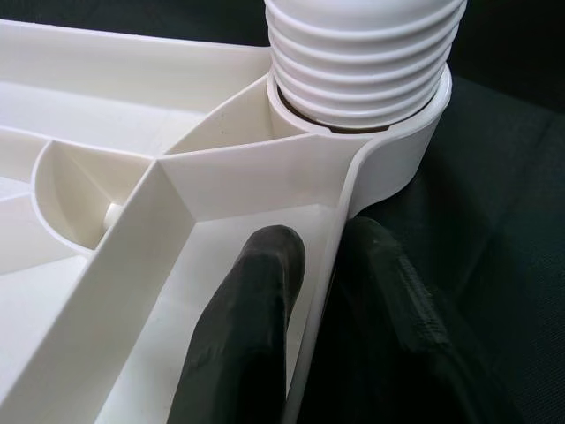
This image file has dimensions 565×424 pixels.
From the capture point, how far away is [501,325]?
100 millimetres

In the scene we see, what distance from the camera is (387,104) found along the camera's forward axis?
0.093 meters

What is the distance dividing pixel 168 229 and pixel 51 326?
1.94 inches

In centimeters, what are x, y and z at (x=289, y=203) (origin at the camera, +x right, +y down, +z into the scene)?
(0.0, -0.3, 13.5)

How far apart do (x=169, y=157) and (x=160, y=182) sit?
10mm

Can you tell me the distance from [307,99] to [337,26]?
23mm

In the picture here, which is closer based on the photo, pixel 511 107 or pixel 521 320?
pixel 521 320

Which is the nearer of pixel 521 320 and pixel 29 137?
pixel 521 320

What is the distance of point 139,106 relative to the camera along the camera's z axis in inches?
7.19

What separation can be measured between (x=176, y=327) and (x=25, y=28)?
0.525 feet

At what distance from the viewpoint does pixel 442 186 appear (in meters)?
0.127

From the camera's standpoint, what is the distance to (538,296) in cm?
10.3

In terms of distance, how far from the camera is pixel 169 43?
14.3 centimetres

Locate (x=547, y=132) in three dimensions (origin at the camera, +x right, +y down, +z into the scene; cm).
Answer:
(9.5, -3.0, 13.1)

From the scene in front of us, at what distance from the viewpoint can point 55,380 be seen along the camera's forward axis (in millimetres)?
90

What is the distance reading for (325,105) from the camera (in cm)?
9.6

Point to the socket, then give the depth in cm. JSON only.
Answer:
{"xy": [399, 161], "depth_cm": 10.8}

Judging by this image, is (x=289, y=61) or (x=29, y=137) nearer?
(x=289, y=61)
